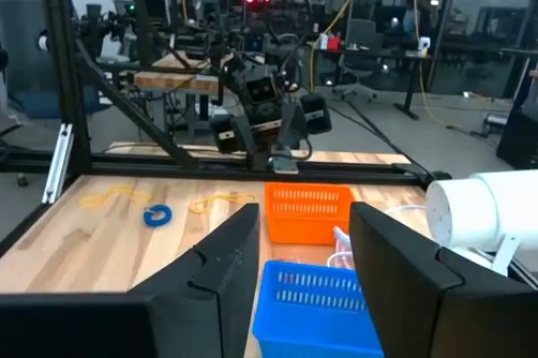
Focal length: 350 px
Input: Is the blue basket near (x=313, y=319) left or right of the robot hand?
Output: right
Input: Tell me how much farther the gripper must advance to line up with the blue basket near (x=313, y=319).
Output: 231 mm
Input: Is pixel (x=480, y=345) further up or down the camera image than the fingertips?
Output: down
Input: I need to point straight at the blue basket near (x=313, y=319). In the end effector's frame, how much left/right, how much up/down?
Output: 30 mm right, 266 mm down
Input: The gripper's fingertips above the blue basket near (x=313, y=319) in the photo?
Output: yes
